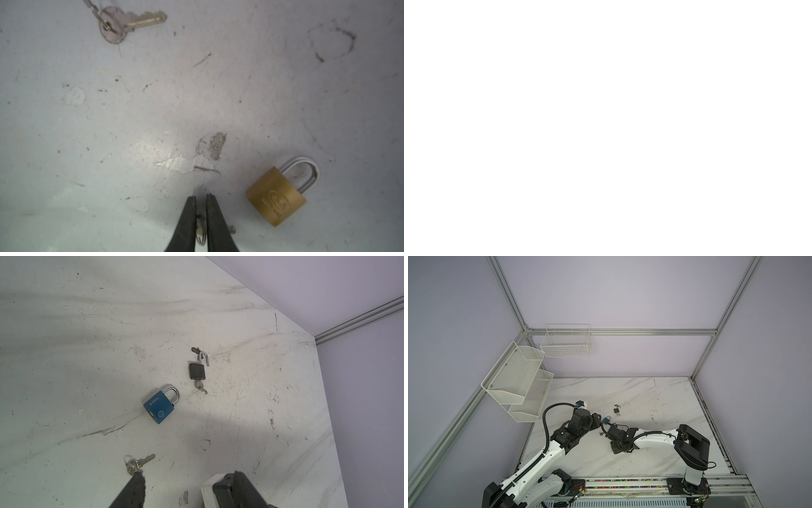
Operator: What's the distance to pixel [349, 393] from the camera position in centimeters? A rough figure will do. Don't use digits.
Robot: sixty-seven centimetres
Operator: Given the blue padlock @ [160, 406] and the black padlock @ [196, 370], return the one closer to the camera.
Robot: the blue padlock
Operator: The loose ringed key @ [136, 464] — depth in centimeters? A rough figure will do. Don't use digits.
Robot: twenty-three centimetres
